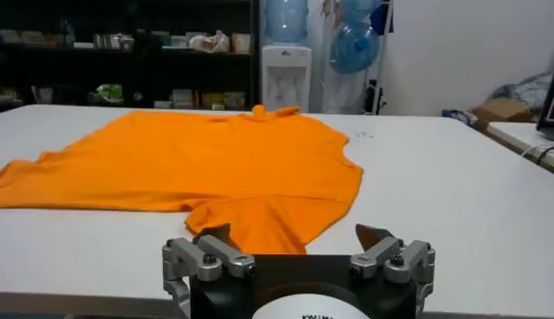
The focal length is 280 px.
Query: Can you tell if the spot at pixel (18, 278) is more than 600 mm away from the camera? Return a boolean.
Result: False
Query: Can you tell if the spot at pixel (425, 87) is more than 1300 mm away from the camera? Return a boolean.
Result: True
Query: Can you tell if the spot at pixel (190, 29) is more than 1200 mm away from the camera? Return a boolean.
Result: True
Query: Can you tell if the spot at pixel (409, 128) is more than 400 mm away from the camera? Return a boolean.
Result: True
Query: Can you tell if the spot at pixel (223, 81) is more than 3000 mm away from the camera? Return a boolean.
Result: False
Query: Can you tell if the spot at pixel (95, 226) is more than 200 mm away from the camera? Return a boolean.
Result: True
